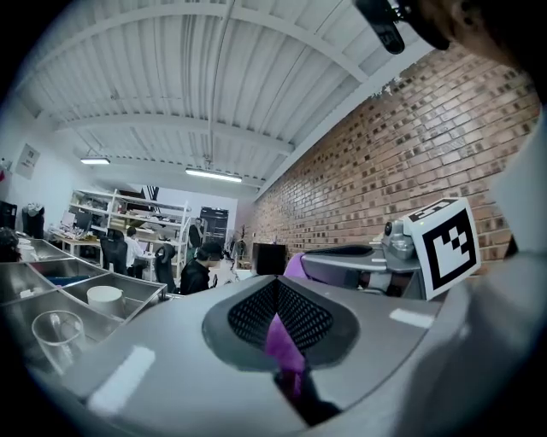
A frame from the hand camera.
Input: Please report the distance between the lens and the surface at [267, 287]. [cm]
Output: Roughly 8.9 centimeters.
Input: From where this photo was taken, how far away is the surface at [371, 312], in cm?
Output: The camera is 4.9 centimeters from the surface at [371, 312].
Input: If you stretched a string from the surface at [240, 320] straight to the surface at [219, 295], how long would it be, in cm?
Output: 2.0 centimeters
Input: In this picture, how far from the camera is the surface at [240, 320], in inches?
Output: It's roughly 2.4 inches from the lens.
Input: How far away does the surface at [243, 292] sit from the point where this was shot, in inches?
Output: 2.9 inches from the camera.
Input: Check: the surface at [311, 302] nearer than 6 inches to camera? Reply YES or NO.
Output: YES
